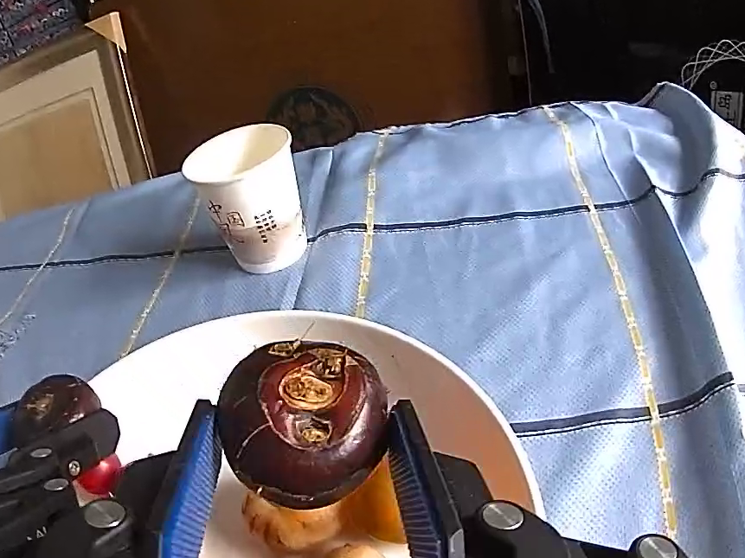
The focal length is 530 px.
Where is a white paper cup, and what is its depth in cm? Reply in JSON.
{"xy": [261, 211], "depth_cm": 33.4}
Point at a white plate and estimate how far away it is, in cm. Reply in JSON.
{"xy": [151, 391], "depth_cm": 27.8}
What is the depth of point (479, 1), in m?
0.927
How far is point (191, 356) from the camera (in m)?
0.283
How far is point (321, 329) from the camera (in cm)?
27.0
